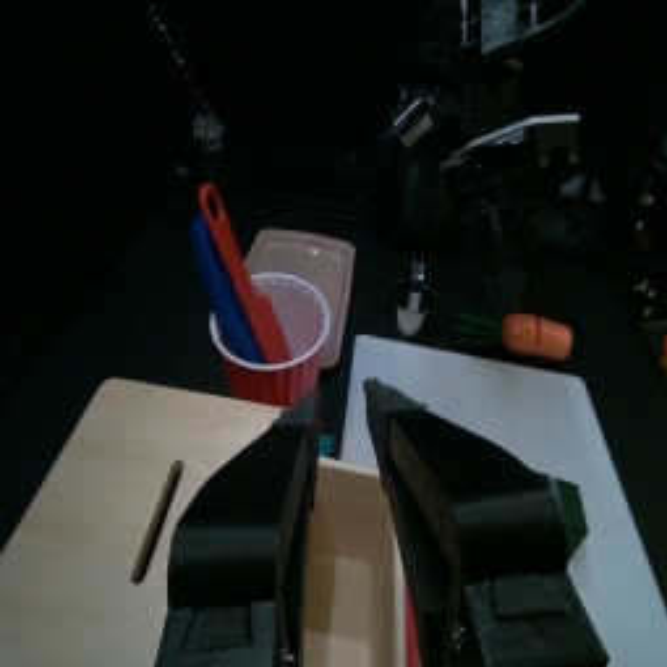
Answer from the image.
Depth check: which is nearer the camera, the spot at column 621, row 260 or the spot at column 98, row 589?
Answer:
the spot at column 98, row 589
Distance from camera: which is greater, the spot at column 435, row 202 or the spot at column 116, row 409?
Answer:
the spot at column 435, row 202
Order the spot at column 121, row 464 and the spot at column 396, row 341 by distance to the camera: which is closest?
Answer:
the spot at column 121, row 464
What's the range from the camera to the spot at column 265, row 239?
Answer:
around 21.9 in
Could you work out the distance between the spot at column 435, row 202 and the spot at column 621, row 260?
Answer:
around 10.9 in
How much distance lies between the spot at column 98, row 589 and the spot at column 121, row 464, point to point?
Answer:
around 2.1 in
